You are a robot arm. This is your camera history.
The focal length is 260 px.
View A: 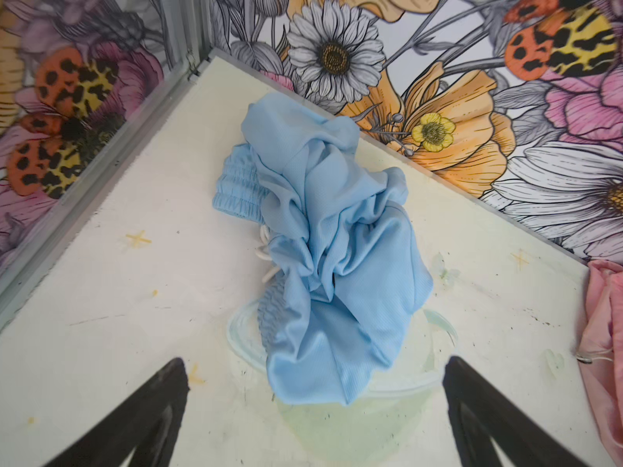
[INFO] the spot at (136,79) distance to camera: 32.8 cm.
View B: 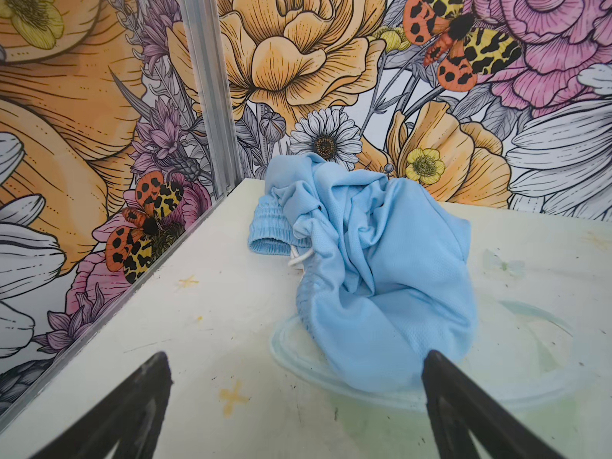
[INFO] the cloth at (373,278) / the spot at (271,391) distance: 12.6 cm.
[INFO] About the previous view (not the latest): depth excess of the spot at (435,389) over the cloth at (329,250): 7.1 cm.
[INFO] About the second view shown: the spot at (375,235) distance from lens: 24.7 cm.
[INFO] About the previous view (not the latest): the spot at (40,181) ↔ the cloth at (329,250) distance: 29.6 cm.
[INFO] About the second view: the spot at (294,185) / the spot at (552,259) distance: 32.2 cm.
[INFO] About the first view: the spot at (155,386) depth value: 8.0 cm.
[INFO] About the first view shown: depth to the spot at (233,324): 27.0 cm.
